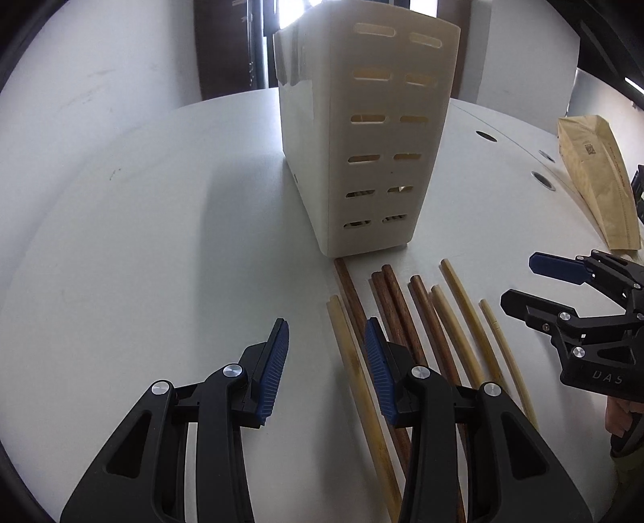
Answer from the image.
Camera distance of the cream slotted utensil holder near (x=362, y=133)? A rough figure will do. 4 in.
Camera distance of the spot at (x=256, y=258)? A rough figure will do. 7 in.
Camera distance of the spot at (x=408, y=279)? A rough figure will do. 7 in.
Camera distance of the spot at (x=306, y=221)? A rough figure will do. 8 in.
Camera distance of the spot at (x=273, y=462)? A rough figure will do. 4 in.
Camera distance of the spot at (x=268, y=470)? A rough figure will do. 4 in.
